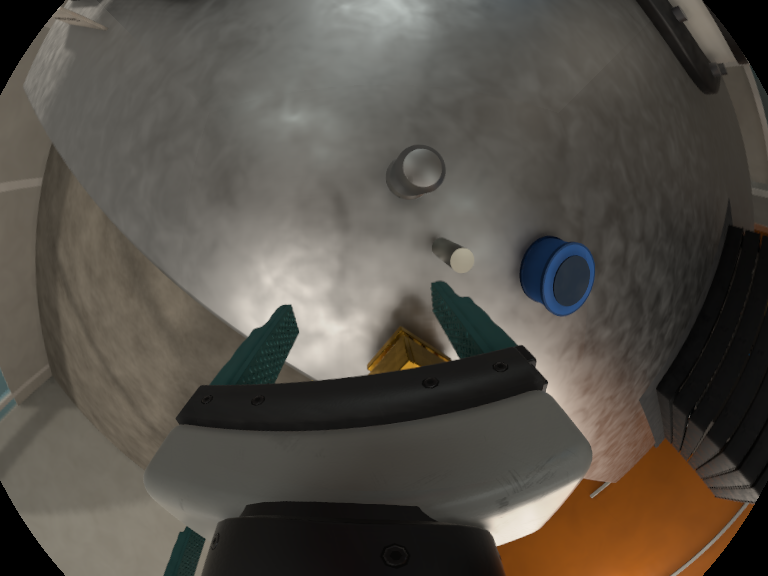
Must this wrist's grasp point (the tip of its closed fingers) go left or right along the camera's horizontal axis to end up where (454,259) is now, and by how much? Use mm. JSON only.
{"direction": "right", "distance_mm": 86}

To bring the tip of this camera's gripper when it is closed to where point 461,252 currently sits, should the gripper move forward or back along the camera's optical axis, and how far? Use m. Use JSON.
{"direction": "forward", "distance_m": 0.065}

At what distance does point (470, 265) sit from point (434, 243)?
0.252 ft

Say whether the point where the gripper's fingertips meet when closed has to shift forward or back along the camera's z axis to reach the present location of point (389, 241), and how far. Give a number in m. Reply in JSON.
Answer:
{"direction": "forward", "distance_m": 0.137}

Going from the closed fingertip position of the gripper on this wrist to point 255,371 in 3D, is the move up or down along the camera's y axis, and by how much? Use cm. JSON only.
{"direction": "down", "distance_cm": 2.6}

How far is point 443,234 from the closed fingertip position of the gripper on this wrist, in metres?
0.19

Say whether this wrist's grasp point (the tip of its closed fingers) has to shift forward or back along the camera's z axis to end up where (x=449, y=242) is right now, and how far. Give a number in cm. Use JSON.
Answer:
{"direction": "forward", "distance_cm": 10.0}

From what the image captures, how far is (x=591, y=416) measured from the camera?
0.49 meters

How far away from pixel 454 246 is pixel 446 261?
0.059 feet

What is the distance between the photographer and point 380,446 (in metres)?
0.05

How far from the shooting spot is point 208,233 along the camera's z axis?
301mm

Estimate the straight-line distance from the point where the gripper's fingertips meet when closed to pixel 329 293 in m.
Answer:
0.17

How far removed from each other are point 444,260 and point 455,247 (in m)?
0.02

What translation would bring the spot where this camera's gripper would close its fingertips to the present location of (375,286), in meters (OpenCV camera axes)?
(0.004, -0.017, 0.155)

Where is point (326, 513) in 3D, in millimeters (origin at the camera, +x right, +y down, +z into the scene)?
(-9, 35, 29)

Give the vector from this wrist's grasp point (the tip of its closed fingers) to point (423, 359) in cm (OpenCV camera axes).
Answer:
(6.2, 6.9, 11.0)

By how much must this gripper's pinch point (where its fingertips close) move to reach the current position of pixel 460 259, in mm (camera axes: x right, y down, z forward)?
(92, -43, 67)

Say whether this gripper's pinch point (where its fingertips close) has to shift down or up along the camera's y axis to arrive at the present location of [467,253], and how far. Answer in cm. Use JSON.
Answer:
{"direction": "up", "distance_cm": 5.0}

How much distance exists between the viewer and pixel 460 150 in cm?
28.9

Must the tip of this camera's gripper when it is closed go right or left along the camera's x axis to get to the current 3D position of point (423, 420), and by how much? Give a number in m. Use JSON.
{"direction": "right", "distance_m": 0.025}
